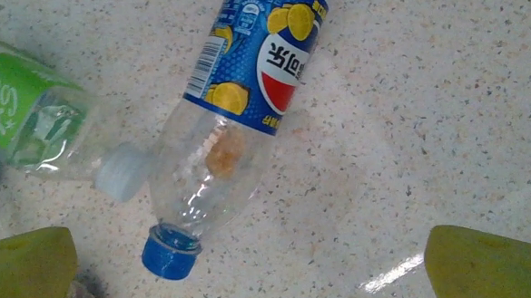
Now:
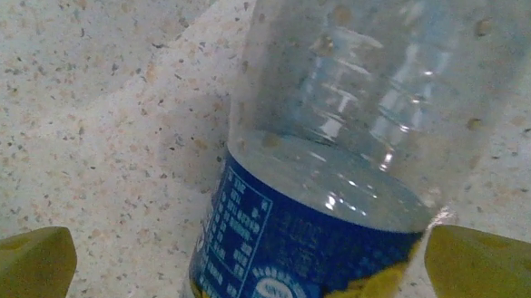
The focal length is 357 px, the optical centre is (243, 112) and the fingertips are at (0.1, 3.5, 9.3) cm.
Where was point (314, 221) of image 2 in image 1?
out of view
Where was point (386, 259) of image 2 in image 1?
out of view
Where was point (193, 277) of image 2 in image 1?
[212, 29]
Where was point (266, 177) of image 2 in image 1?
out of view
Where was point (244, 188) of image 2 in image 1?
out of view
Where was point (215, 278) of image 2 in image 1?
[223, 17]
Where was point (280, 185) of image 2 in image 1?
out of view
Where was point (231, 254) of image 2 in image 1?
[232, 2]
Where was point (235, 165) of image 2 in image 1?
out of view
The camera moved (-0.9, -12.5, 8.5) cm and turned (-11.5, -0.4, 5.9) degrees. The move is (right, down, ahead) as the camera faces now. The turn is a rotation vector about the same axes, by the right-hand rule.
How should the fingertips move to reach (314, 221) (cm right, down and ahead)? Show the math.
Match in image 1: out of view, so can't triangulate
Depth by eye ≈ 7.4 cm
Right of the camera = (x - centre x) * depth / focal length = (314 - 243) * 7.4 / 357 = 1.5 cm
Down from the camera = (y - centre y) * depth / focal length = (221 - 112) * 7.4 / 357 = 2.3 cm
From the fingertips = (right, down, depth) - fingertips = (1.5, 2.3, 7.4) - (0.1, 3.5, 9.3) = (1.4, -1.2, -1.9) cm
If I closed now, would that point be between the fingertips? no
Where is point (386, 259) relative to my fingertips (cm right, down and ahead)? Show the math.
Match in image 1: out of view, so can't triangulate
Depth by eye ≈ 7.6 cm
Right of the camera = (x - centre x) * depth / focal length = (386 - 243) * 7.6 / 357 = 3.0 cm
Down from the camera = (y - centre y) * depth / focal length = (259 - 112) * 7.6 / 357 = 3.1 cm
From the fingertips = (right, down, depth) - fingertips = (3.0, 3.1, 7.6) - (0.1, 3.5, 9.3) = (2.9, -0.4, -1.7) cm
If I closed now, would that point be between the fingertips? maybe
